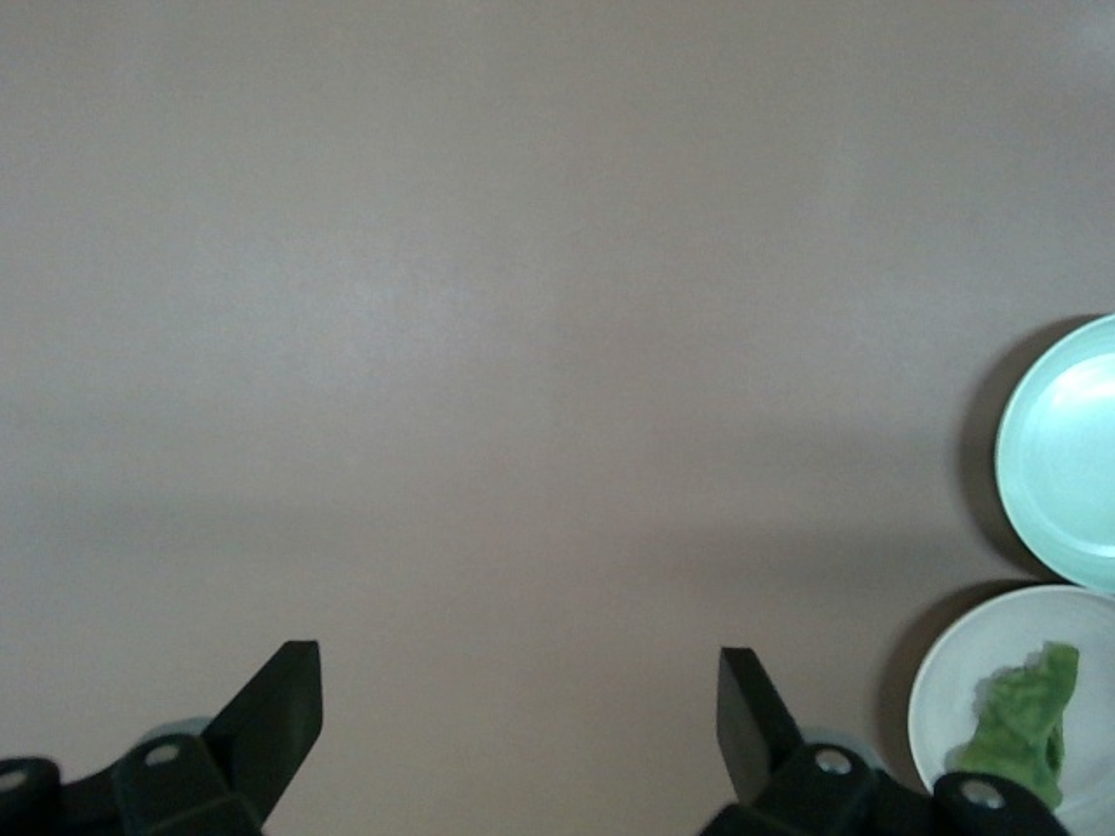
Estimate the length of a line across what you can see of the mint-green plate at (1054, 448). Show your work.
Actual size ≈ 15.6 cm
Edge pixels: (1054, 345), (1054, 570)
Apparent size = 570 - 345 = 225 px
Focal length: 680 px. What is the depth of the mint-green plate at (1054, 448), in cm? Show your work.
Depth = focal length × actual size / apparent size = 680 × 15.6 / 225 = 47.1 cm
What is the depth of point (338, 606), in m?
0.516
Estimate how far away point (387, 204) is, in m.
0.490
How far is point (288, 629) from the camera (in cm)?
51.9
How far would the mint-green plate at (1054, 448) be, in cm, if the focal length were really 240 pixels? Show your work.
Depth = focal length × actual size / apparent size = 240 × 15.6 / 225 = 16.6 cm
